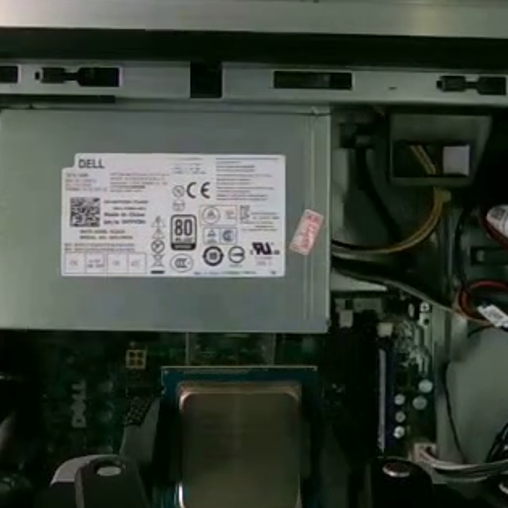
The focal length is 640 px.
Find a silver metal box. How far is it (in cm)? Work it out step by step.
Pixel: (223, 181)
Opposite edges: (137, 329), (139, 109)
Apparent span = √((139 − 137)² + (329 − 109)²) = 220 px
True span ≈ 7.6 cm
Distance = focal length × true span / apparent span = 640 × 7.6 / 220 = 22.1 cm
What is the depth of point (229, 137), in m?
0.224
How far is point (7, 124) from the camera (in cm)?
22.2
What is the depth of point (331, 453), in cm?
12.8
